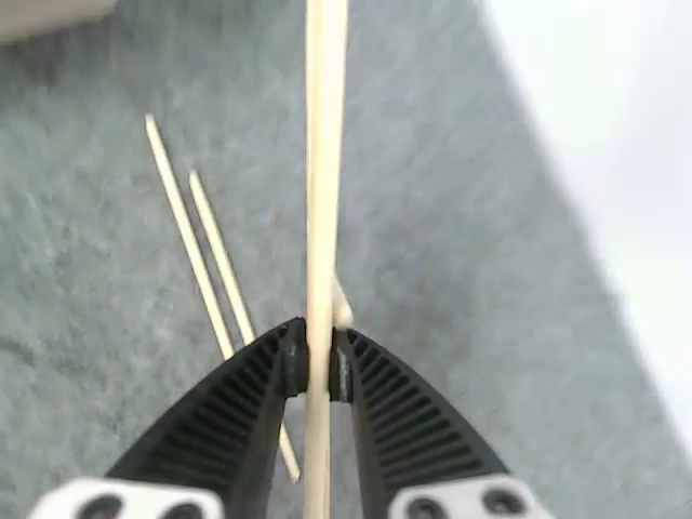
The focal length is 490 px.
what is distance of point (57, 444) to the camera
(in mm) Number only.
258

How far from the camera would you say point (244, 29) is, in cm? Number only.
30.1

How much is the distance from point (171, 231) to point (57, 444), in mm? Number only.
126

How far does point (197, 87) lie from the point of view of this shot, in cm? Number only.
28.8

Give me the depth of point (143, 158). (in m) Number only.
0.276

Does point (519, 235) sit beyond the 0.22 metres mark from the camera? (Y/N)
Y

